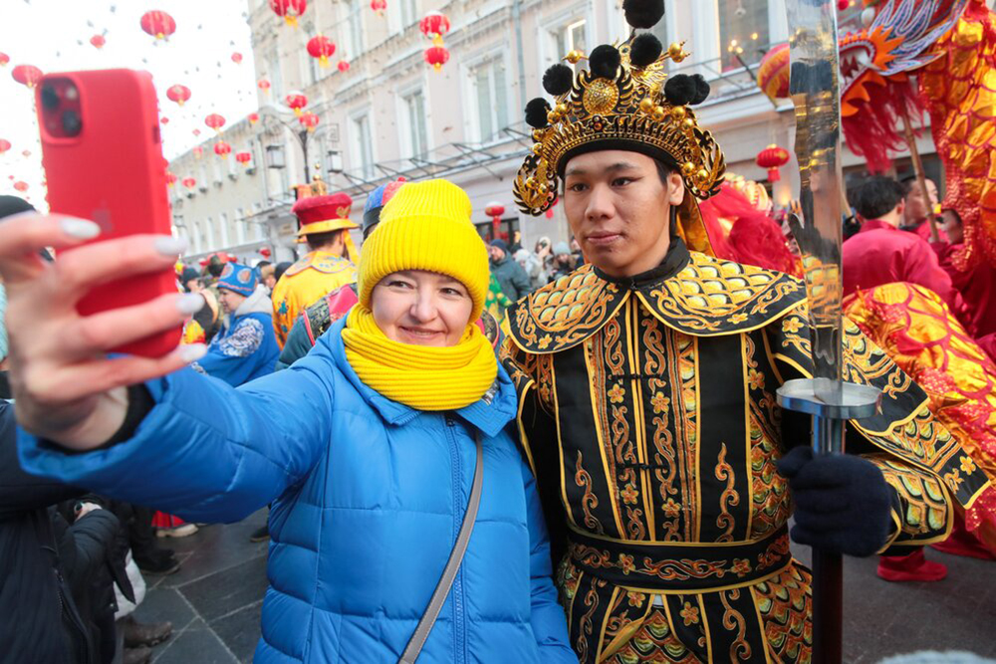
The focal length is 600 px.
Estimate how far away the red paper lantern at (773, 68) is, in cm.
364.3
